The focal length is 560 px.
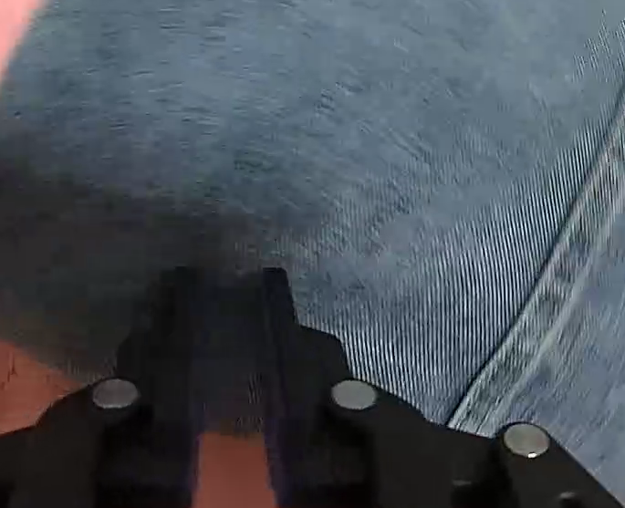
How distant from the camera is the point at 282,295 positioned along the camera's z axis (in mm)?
110

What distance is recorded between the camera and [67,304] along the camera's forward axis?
12.3 cm

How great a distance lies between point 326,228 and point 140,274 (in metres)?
0.044

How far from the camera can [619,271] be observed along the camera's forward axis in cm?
14.7

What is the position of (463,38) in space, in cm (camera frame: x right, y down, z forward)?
(4.2, -5.5, 14.0)

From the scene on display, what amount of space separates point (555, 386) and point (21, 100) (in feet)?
0.515

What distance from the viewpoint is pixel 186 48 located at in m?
0.122

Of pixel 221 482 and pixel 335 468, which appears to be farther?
pixel 221 482

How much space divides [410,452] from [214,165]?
0.259ft

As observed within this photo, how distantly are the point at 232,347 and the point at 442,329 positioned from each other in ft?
0.171

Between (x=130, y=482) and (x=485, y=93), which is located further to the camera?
(x=485, y=93)

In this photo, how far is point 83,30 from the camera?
0.387 feet

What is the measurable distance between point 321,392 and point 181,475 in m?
0.026

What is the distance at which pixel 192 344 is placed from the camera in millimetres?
93

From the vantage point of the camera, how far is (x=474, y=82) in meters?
0.141

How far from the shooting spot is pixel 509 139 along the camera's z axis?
0.143 m

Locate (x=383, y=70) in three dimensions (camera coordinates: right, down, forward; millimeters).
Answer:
(18, -44, 135)

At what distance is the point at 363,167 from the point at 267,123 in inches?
1.00

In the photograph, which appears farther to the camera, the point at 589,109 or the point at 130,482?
the point at 589,109

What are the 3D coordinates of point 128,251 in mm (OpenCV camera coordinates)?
(-41, 0, 124)

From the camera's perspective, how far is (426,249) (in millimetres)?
139
